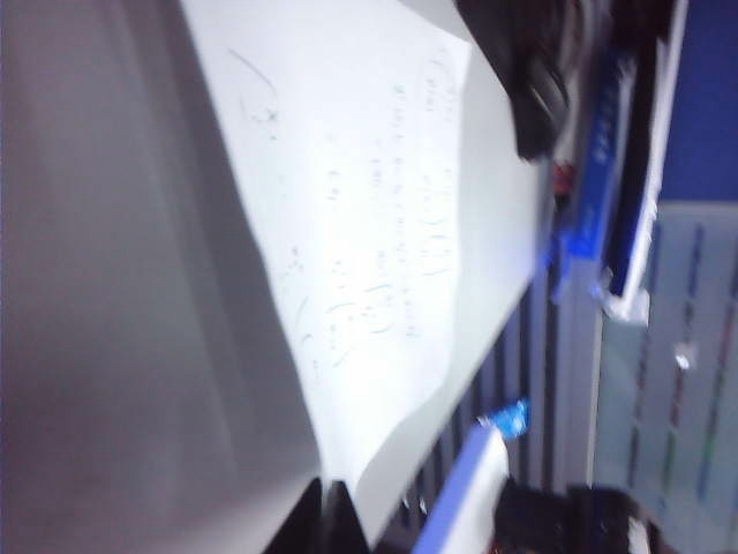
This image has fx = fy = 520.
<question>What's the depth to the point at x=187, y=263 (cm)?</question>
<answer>14.8cm</answer>
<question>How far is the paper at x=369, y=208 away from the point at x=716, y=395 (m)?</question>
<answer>0.863m</answer>
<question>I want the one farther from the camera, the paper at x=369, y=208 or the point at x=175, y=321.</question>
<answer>the paper at x=369, y=208</answer>
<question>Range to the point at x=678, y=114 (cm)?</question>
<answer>73.5cm</answer>
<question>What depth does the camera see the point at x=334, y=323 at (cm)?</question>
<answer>22.4cm</answer>
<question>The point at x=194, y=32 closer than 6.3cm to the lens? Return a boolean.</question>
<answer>false</answer>
